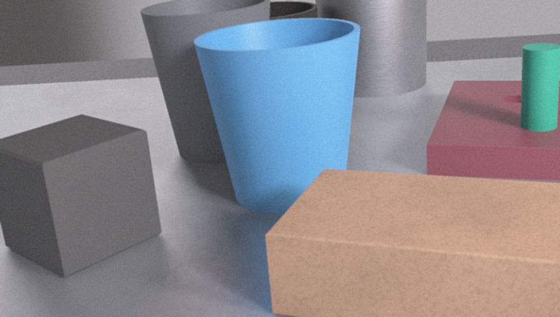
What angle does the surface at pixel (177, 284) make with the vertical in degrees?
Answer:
Approximately 90 degrees.
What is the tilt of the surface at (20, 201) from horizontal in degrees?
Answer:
Approximately 90 degrees.
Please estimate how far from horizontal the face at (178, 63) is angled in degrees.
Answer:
Approximately 83 degrees.
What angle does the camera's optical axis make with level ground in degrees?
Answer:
Approximately 20 degrees.
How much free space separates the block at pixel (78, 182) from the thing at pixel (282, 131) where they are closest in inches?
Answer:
Approximately 1.6 inches.
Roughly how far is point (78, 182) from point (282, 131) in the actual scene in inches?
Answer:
Approximately 4.1 inches.
